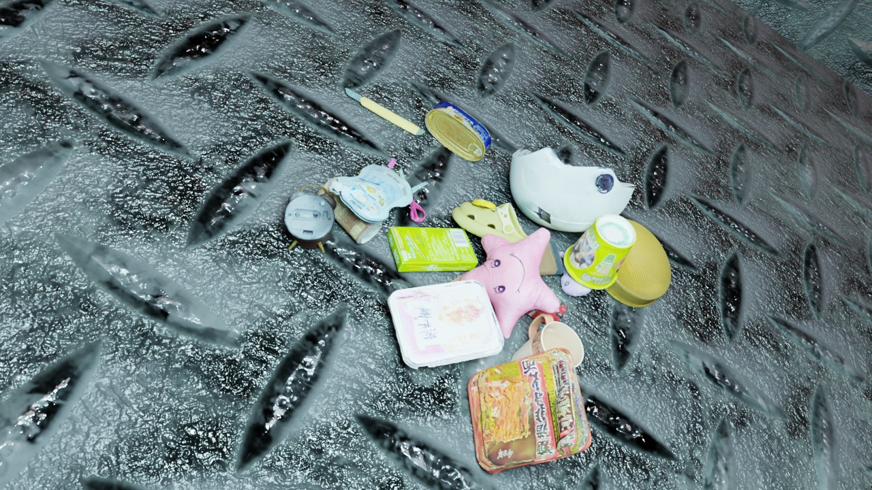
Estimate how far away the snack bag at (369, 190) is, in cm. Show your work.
Opposite edges: (349, 209), (403, 174)
True size ≈ 11.2 cm
Apparent size = √((403 − 349)² + (209 − 174)²) = 64 px
Focal length ≈ 630 px
Distance = focal length × true size / apparent size = 630 × 11.2 / 64 = 110.2 cm
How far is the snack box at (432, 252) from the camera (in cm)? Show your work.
Opposite edges: (390, 249), (473, 249)
True size ≈ 15.1 cm
Apparent size = 473 − 390 = 83 px
Distance = focal length × true size / apparent size = 630 × 15.1 / 83 = 114.6 cm
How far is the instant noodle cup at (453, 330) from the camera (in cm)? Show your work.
Opposite edges: (395, 333), (495, 314)
True size ≈ 16.8 cm
Apparent size = √((495 − 395)² + (333 − 314)²) = 102 px
Distance = focal length × true size / apparent size = 630 × 16.8 / 102 = 103.8 cm
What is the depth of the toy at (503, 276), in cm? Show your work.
Opposite edges: (504, 239), (504, 338)
True size ≈ 17.3 cm
Apparent size = 338 − 239 = 99 px
Distance = focal length × true size / apparent size = 630 × 17.3 / 99 = 110.1 cm
